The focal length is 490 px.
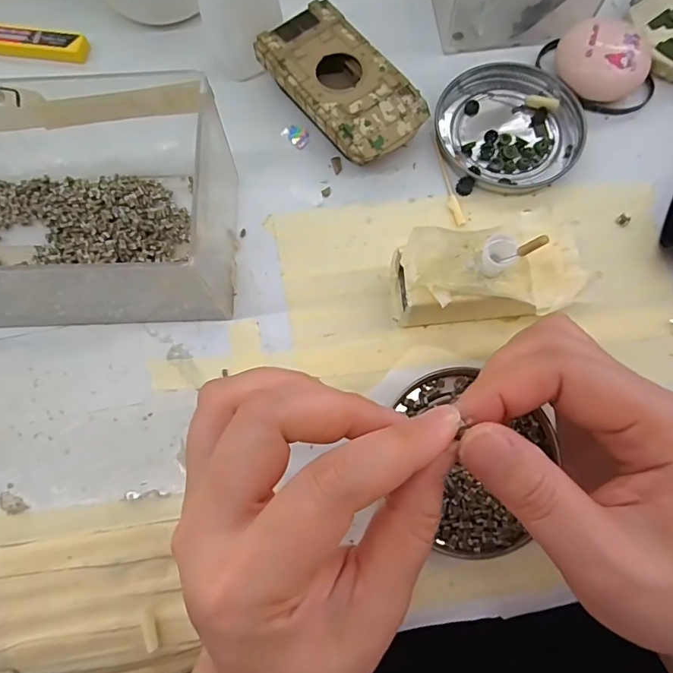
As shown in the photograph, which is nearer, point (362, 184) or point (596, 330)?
point (596, 330)

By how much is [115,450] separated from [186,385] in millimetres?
43

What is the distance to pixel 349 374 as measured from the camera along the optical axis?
0.239m

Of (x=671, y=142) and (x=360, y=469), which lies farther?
(x=671, y=142)

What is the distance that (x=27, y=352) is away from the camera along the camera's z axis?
0.816ft

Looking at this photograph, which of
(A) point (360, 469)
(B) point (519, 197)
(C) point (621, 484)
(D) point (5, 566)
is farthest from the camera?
(B) point (519, 197)

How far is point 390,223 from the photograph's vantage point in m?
0.259

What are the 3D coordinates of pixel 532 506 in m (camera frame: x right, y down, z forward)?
(0.057, 0.049, 0.143)

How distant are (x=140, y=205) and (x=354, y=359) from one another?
5.43 inches

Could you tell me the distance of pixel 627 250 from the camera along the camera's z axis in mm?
252

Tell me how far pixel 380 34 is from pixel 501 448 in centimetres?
26.6

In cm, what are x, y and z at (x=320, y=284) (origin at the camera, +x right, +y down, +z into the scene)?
(-0.8, -2.7, 25.3)

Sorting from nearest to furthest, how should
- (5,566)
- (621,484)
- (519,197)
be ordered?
(621,484)
(5,566)
(519,197)

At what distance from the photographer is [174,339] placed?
0.811 feet

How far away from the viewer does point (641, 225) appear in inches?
10.03

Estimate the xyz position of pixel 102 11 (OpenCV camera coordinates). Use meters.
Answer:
(-0.147, -0.204, 0.307)

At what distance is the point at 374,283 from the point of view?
0.250m

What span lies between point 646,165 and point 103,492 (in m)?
0.324

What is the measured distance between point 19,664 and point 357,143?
0.275 meters

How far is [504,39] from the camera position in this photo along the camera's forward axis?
28.8cm

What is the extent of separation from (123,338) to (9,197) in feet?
0.336

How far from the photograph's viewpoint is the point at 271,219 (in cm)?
26.3

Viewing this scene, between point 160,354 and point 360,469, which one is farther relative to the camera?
point 160,354
